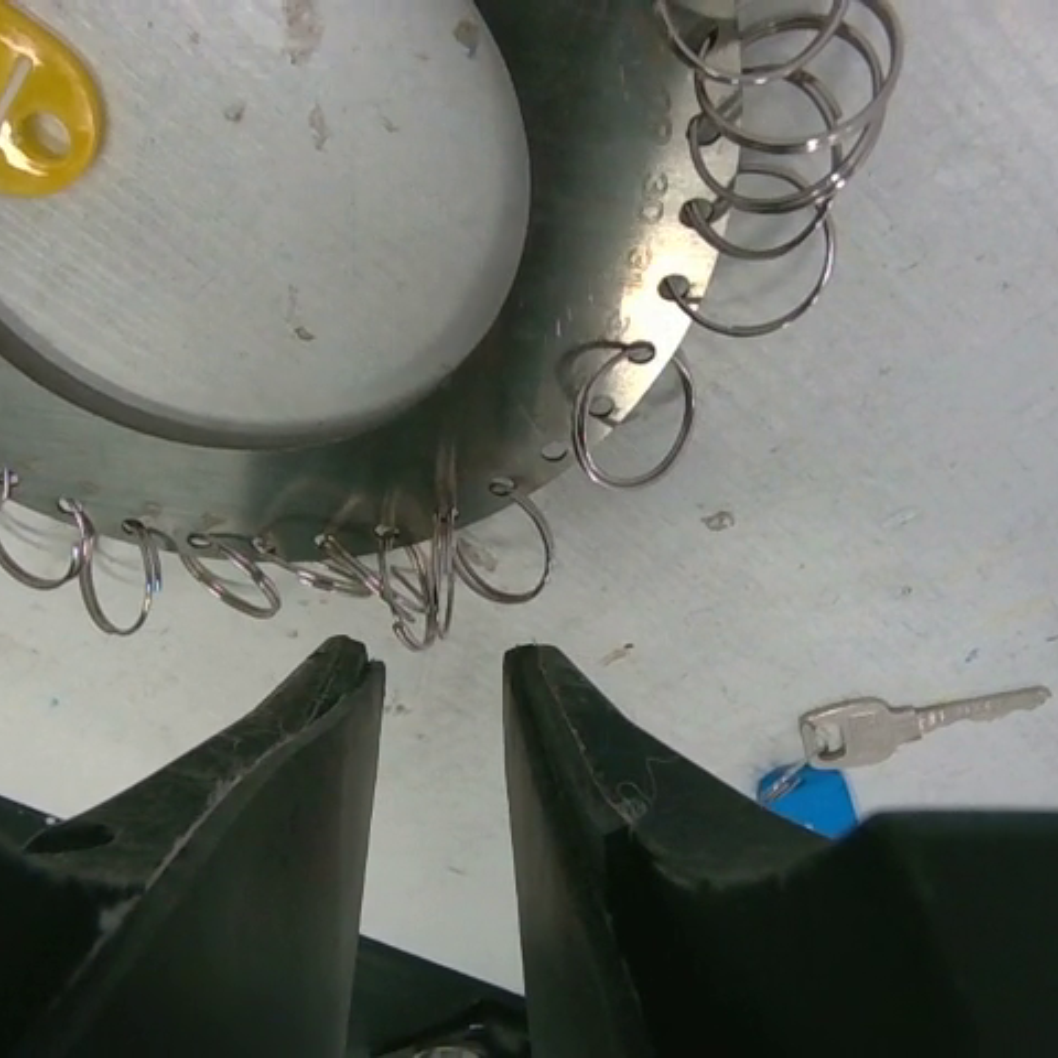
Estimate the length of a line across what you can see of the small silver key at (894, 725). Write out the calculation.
Real size ≈ 5.3 cm
Edge pixels: (803, 744), (1049, 695)
Apparent size = sqrt((1049 - 803)^2 + (744 - 695)^2) = 251 px
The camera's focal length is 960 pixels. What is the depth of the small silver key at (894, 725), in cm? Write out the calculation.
Depth = focal length * real size / apparent size = 960 * 5.3 / 251 = 20.3 cm
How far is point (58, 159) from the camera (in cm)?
12.6
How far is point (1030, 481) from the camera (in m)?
0.165
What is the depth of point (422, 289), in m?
0.142
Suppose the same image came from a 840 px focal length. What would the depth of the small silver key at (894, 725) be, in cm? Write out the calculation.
Depth = focal length * real size / apparent size = 840 * 5.3 / 251 = 17.7 cm
